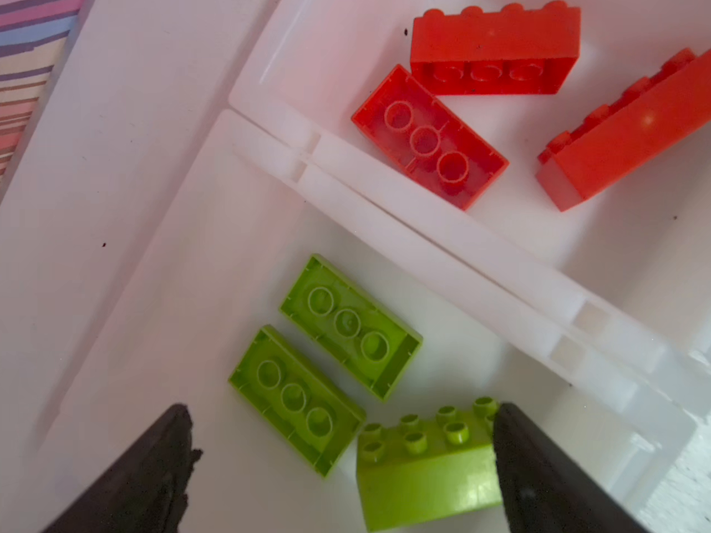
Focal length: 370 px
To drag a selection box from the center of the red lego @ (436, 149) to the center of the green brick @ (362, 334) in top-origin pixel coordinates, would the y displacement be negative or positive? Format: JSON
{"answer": "positive"}
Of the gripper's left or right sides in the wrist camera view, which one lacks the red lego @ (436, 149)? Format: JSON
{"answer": "left"}
